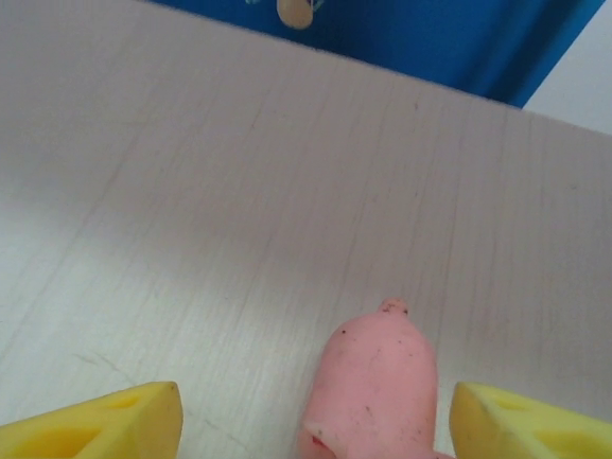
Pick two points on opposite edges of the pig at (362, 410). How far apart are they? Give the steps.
Physical size ≈ 3.1 cm
Edges: (300, 423), (436, 395)
Size in the image = √((436 - 300)² + (423 - 395)²) = 139 px
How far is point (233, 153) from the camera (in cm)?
14.2
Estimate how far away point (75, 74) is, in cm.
15.0
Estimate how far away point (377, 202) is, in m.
0.140
